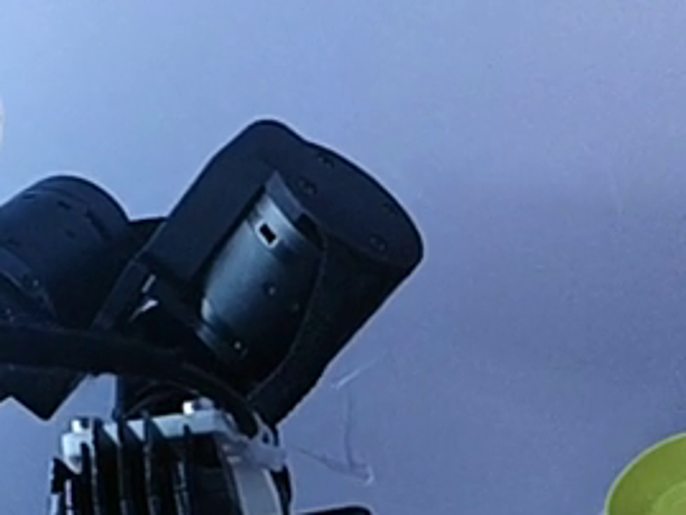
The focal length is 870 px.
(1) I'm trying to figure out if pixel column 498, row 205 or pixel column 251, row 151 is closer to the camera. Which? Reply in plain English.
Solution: Pixel column 251, row 151, by the look of it.
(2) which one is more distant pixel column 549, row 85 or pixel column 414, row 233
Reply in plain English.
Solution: Pixel column 549, row 85 is further.
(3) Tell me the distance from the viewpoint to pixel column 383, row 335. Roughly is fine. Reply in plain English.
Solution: Close to 27in.
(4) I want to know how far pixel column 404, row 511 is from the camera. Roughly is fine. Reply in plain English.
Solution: Roughly 28in from the viewpoint.
